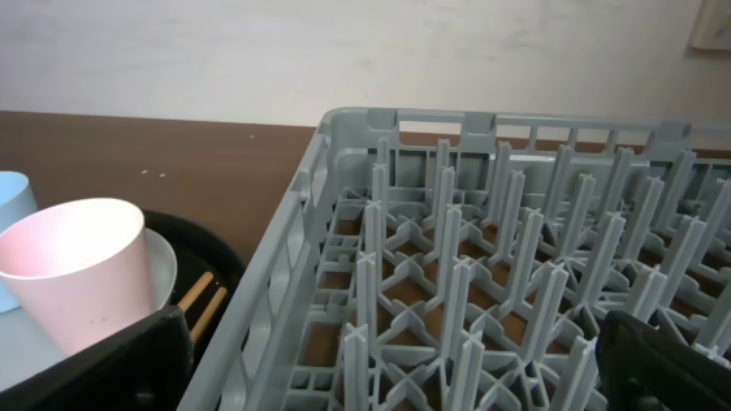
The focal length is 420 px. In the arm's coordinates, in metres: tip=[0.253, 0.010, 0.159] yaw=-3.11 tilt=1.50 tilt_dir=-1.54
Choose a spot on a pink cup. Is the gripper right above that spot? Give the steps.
Pink cup: pixel (69, 255)
Where the gripper would land: below the image
Gap right in the image ~ -0.210 m
Gap up in the image ~ 0.150 m
Image right, in the arm's axes = (cos(yaw), sin(yaw)) = (cos(-3.11), sin(-3.11)) = (-1.000, -0.032)
Image up, in the arm's axes = (-sin(yaw), cos(yaw)) = (0.032, -1.000)
Move = gap right * image right + gap up * image up = -0.210 * (-1.000, -0.032) + 0.150 * (0.032, -1.000) = (0.215, -0.143) m
Goal = tip + move = (0.253, 0.010) + (0.215, -0.143) = (0.468, -0.133) m
Distance to move = sqrt(0.215**2 + (-0.143)**2) = 0.258 m
Lined up (within 0.02 m)? 0.258 >= 0.02, so no
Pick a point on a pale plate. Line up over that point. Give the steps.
Pale plate: pixel (17, 351)
Where the gripper would land: below the image
Gap right in the image ~ -0.244 m
Gap up in the image ~ 0.121 m
Image right, in the arm's axes = (cos(yaw), sin(yaw)) = (cos(-3.11), sin(-3.11)) = (-1.000, -0.032)
Image up, in the arm's axes = (-sin(yaw), cos(yaw)) = (0.032, -1.000)
Move = gap right * image right + gap up * image up = -0.244 * (-1.000, -0.032) + 0.121 * (0.032, -1.000) = (0.248, -0.113) m
Goal = tip + move = (0.253, 0.010) + (0.248, -0.113) = (0.501, -0.103) m
Distance to move = sqrt(0.248**2 + (-0.113)**2) = 0.273 m
Lined up already (within 0.02 m)? 0.273 >= 0.02, so no
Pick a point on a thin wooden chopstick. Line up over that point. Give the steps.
Thin wooden chopstick: pixel (219, 295)
Where the gripper would land: below the image
Gap right in the image ~ -0.127 m
Gap up in the image ~ 0.170 m
Image right, in the arm's axes = (cos(yaw), sin(yaw)) = (cos(-3.11), sin(-3.11)) = (-1.000, -0.032)
Image up, in the arm's axes = (-sin(yaw), cos(yaw)) = (0.032, -1.000)
Move = gap right * image right + gap up * image up = -0.127 * (-1.000, -0.032) + 0.170 * (0.032, -1.000) = (0.132, -0.166) m
Goal = tip + move = (0.253, 0.010) + (0.132, -0.166) = (0.385, -0.156) m
Distance to move = sqrt(0.132**2 + (-0.166)**2) = 0.212 m
Lined up already (within 0.02 m)? 0.212 >= 0.02, so no
